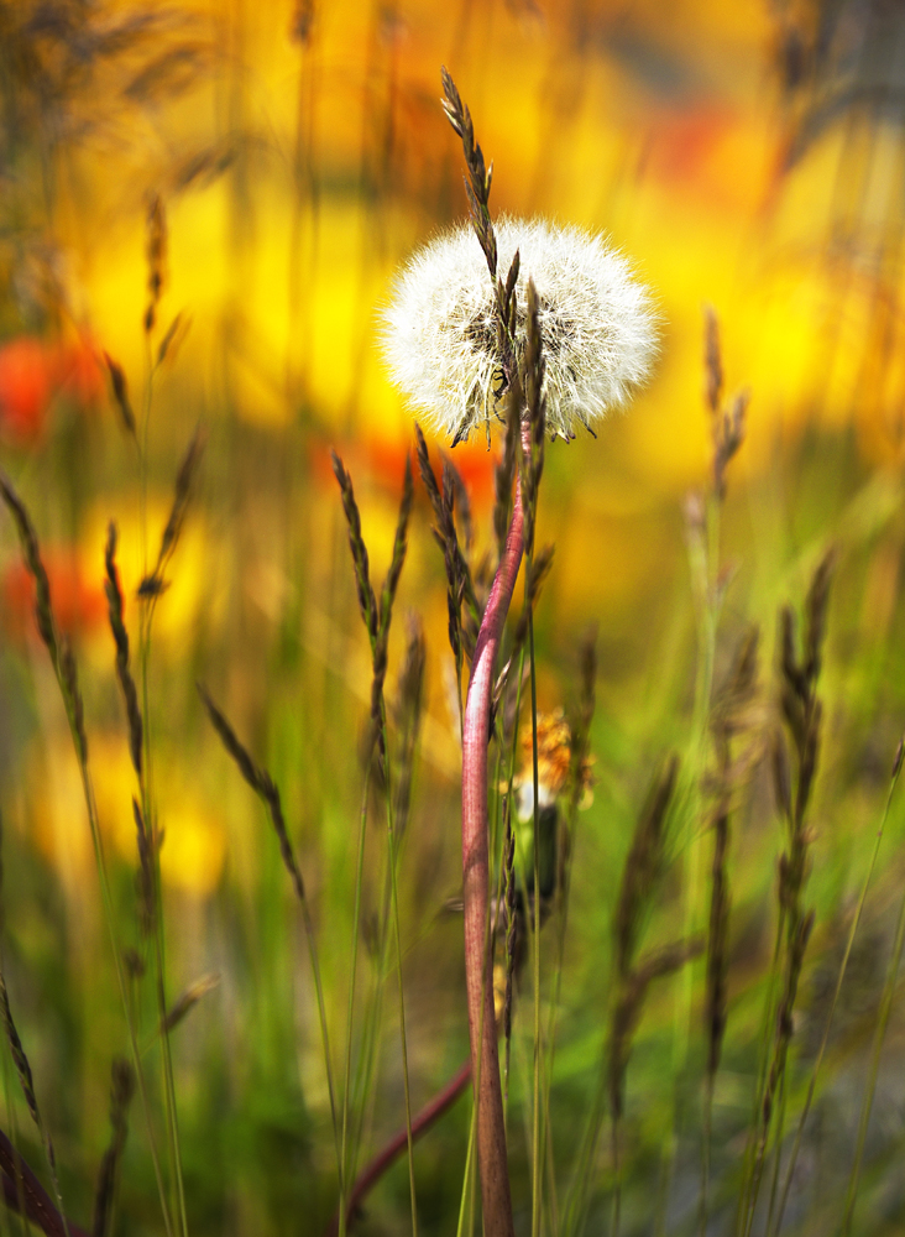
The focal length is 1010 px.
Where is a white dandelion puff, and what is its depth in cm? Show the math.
Pixel: (568, 322)
Edge pixels: (382, 332), (657, 319)
Span in the image = √((657 − 382)² + (332 − 319)²) = 275 px
Real span ≈ 4.5 cm
Depth = focal length × real span ÷ span in the image = 1010 × 4.5 ÷ 275 = 16.5 cm
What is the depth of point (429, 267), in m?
0.170
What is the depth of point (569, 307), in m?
0.166
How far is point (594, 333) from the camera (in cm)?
16.7
